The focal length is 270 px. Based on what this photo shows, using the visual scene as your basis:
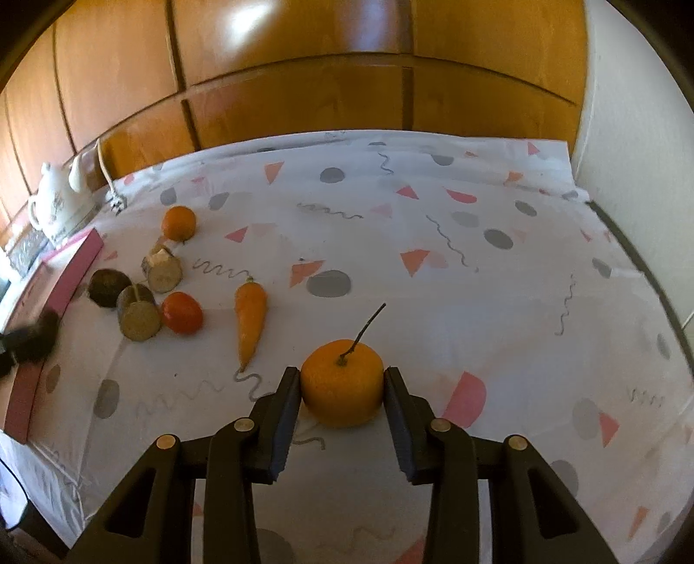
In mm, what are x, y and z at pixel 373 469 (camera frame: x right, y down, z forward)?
(15, 77, 104)

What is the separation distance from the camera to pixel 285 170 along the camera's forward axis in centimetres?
28.8

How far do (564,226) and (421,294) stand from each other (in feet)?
0.790

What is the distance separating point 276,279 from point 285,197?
12.8cm

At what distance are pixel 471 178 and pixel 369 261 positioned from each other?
20.4 centimetres

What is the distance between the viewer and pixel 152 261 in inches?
6.96

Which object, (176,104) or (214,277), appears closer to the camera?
(214,277)

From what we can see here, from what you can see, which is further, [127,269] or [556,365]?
[127,269]

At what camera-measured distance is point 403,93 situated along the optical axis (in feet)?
1.081

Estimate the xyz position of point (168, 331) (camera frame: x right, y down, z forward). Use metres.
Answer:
(-0.126, 0.022, 0.164)

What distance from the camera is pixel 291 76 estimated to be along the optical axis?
0.310 metres

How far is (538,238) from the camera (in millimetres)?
214

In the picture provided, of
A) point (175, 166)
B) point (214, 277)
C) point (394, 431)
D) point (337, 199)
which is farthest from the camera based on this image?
point (175, 166)

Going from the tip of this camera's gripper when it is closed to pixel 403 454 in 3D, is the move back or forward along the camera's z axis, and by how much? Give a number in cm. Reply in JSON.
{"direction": "back", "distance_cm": 5.3}

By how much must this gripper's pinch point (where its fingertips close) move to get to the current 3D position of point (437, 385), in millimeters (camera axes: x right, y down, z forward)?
(50, 8, 2)

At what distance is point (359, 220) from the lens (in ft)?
0.777

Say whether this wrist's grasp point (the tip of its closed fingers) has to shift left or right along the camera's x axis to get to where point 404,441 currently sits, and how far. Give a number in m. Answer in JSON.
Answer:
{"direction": "right", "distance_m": 0.020}

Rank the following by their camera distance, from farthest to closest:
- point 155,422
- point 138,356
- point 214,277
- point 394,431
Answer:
point 214,277 → point 138,356 → point 155,422 → point 394,431

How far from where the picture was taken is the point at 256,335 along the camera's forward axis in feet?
0.502

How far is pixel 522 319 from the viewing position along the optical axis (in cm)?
15.3

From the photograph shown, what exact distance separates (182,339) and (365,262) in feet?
0.477

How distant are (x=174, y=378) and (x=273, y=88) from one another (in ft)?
1.449

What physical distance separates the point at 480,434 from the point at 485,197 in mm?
265

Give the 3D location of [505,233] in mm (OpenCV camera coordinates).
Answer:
(160, -67, 219)

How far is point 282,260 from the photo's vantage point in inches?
8.17

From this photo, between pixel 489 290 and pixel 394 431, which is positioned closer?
pixel 394 431

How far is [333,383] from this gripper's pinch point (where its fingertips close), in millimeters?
25
